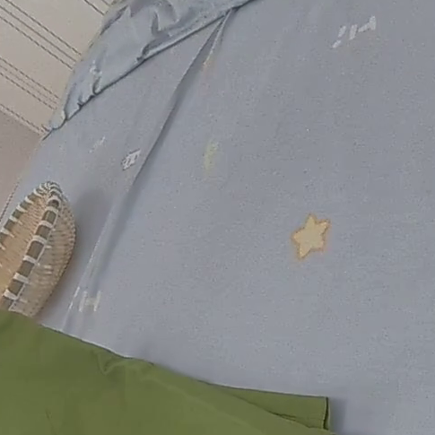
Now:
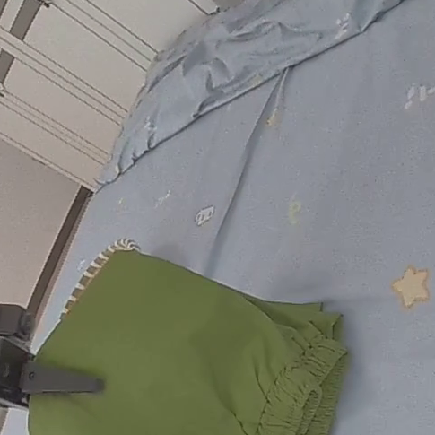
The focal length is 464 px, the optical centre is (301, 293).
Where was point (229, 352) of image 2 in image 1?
moved
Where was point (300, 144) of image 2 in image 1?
[228, 86]
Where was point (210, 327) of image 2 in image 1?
moved
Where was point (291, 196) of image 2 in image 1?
[211, 139]
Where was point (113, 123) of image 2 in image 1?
[71, 70]
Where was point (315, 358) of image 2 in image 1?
moved
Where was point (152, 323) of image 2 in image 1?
moved
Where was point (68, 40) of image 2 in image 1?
out of view
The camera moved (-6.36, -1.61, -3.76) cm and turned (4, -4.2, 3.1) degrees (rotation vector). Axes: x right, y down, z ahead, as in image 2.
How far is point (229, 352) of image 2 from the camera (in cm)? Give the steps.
In image 1: it moved, so can't triangulate
Estimated depth ≈ 38.3 cm
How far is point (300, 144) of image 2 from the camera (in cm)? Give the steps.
In image 1: (228, 86)
Lens distortion: too large to triangulate
Estimated depth ≈ 62.1 cm
